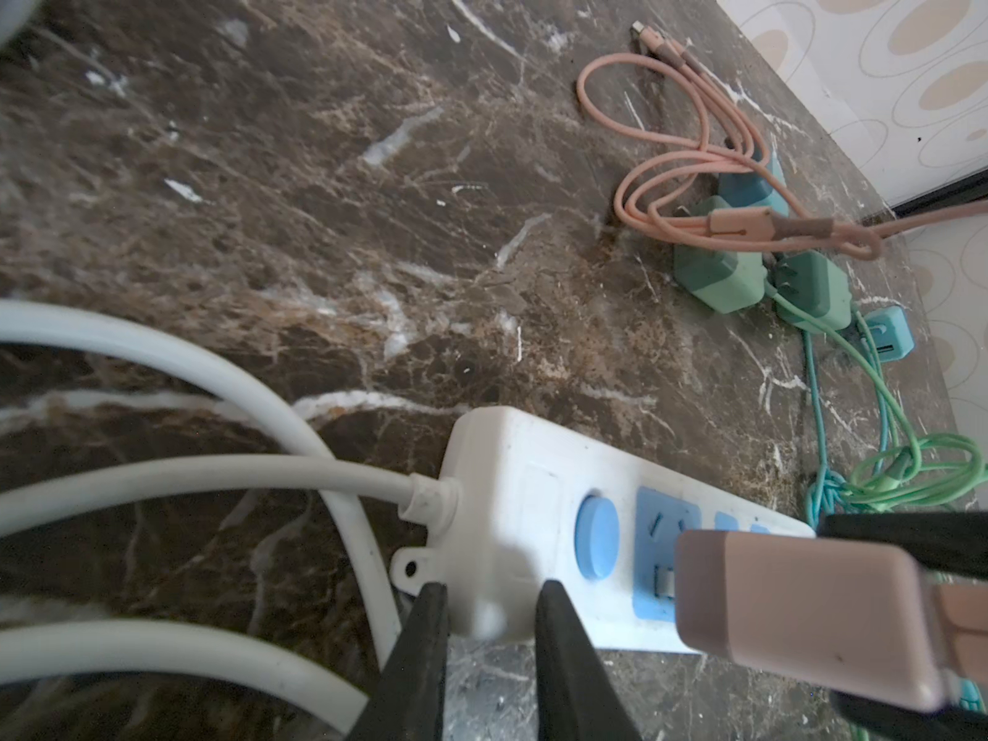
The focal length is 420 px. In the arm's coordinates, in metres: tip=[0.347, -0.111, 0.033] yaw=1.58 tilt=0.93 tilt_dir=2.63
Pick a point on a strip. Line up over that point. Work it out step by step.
Strip: pixel (543, 513)
Spot straight below the gripper: (486, 610)
Error right in the image ~ 0.014 m
Error up in the image ~ 0.020 m
Image right, in the arm's axes = (cos(yaw), sin(yaw)) = (cos(1.58), sin(1.58)) = (-0.009, 1.000)
Image up, in the arm's axes = (-sin(yaw), cos(yaw)) = (-1.000, -0.009)
Move = error right * image right + error up * image up = 0.014 * (-0.009, 1.000) + 0.020 * (-1.000, -0.009) = (-0.020, 0.014) m
Goal = tip + move = (0.347, -0.111) + (-0.020, 0.014) = (0.327, -0.097) m
Length of the move = sqrt((-0.020)**2 + 0.014**2) = 0.024 m
Lined up to begin with (within 0.02 m)? 0.024 >= 0.02, so no
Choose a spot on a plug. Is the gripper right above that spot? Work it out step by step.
Plug: pixel (801, 616)
Spot straight below the gripper: (486, 610)
Error right in the image ~ 0.047 m
Error up in the image ~ 0.001 m
Image right, in the arm's axes = (cos(yaw), sin(yaw)) = (cos(1.58), sin(1.58)) = (-0.009, 1.000)
Image up, in the arm's axes = (-sin(yaw), cos(yaw)) = (-1.000, -0.009)
Move = error right * image right + error up * image up = 0.047 * (-0.009, 1.000) + 0.001 * (-1.000, -0.009) = (-0.001, 0.047) m
Goal = tip + move = (0.347, -0.111) + (-0.001, 0.047) = (0.346, -0.064) m
Length of the move = sqrt((-0.001)**2 + 0.047**2) = 0.047 m
Lined up (within 0.02 m)? 0.047 >= 0.02, so no
